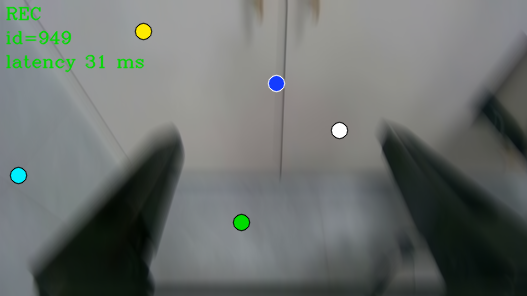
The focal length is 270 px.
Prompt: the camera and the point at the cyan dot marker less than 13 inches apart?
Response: no

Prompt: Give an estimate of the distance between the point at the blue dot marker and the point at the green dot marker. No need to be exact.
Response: The estimated distance from the point at the green dot marker to the point at the blue dot marker is 16 inches.

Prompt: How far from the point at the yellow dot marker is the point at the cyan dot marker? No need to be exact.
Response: The segment joining the point at the cyan dot marker and the point at the yellow dot marker has a length of 12 inches.

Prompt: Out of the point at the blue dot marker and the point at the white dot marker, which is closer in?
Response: Between the point at the blue dot marker and the point at the white dot marker, the one more in the foreground is the point at the blue dot marker.

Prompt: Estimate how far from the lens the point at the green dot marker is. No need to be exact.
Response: Measured from the camera, the point at the green dot marker is 29 inches away.

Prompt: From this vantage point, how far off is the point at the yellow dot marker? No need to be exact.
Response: From where the picture was taken, the point at the yellow dot marker is about 16 inches away.

